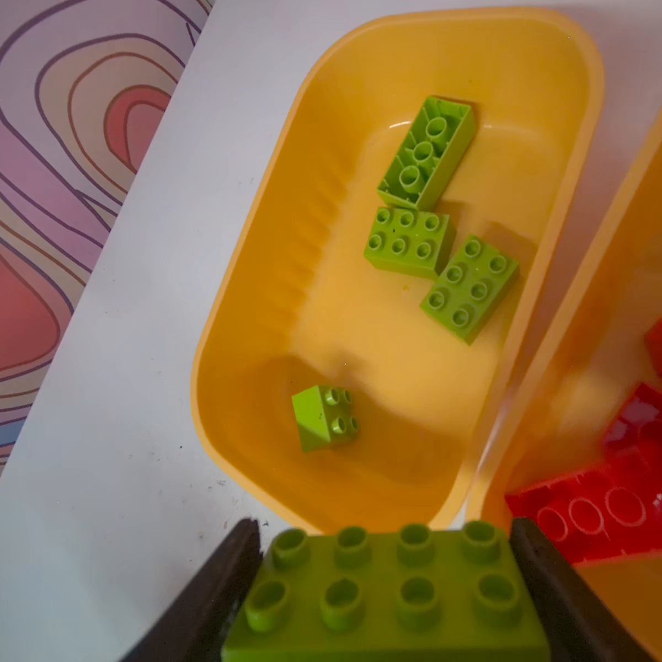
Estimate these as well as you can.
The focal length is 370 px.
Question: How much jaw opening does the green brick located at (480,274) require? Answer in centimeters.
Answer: 5 cm

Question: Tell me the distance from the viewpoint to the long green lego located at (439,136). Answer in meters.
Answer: 0.22 m

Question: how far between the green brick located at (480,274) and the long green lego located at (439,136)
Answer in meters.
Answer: 0.09 m

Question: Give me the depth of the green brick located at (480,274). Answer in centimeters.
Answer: 20 cm

